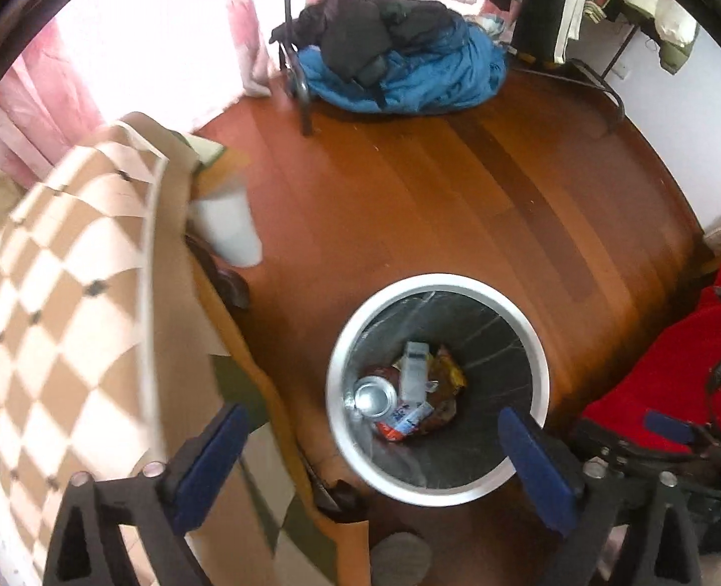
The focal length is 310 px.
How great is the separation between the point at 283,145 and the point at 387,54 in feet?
1.145

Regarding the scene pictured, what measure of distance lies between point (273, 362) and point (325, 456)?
0.200 m

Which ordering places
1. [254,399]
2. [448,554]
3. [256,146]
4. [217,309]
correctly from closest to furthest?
[254,399] < [217,309] < [448,554] < [256,146]

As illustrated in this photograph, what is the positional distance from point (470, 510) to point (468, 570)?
16.2cm

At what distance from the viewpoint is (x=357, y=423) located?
32.3cm

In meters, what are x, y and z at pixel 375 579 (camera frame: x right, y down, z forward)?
(0.020, 0.486, 0.350)

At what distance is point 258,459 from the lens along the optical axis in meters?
0.204

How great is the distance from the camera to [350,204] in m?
0.658

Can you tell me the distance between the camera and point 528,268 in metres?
0.632

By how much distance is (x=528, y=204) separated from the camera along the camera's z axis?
27.19 inches

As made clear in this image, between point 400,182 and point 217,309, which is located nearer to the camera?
point 217,309

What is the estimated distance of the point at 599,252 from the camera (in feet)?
2.183

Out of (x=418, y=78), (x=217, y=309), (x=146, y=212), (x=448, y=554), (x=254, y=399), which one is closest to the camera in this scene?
(x=146, y=212)

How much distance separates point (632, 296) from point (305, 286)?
2.954 feet

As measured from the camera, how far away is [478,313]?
0.350m

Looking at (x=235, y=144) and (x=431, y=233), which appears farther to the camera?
(x=235, y=144)

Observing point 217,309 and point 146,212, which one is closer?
point 146,212

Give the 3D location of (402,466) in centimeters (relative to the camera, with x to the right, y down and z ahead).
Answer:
(4.8, 20.0, 31.1)

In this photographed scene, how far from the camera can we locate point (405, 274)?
612 millimetres

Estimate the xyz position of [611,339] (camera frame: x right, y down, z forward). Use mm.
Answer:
(650, 107, 589)

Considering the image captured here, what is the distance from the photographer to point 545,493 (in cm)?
6.2

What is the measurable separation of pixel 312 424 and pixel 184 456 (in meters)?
0.489

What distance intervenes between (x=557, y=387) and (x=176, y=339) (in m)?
0.692
